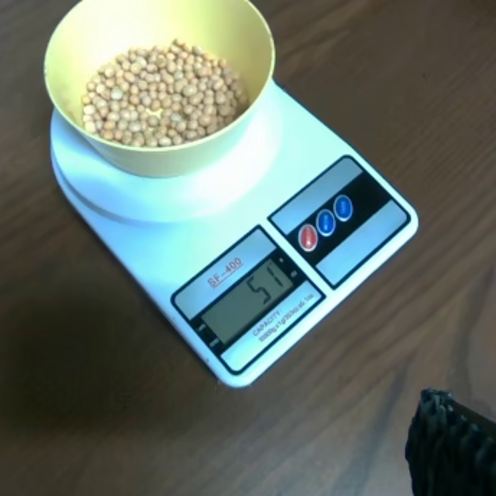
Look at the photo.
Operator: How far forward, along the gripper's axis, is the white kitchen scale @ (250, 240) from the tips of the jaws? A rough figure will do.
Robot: 17 centimeters.
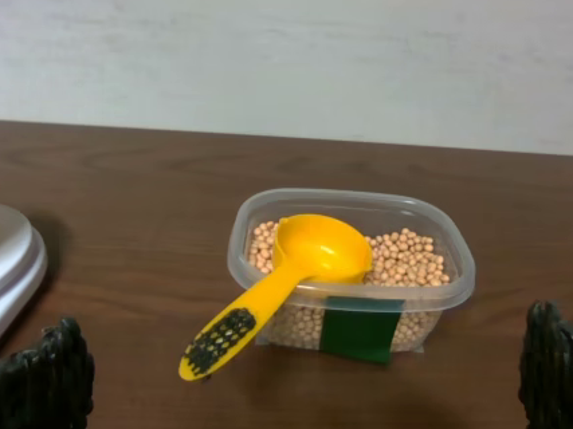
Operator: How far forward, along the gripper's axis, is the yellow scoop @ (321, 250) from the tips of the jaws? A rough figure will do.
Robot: 18 centimeters.
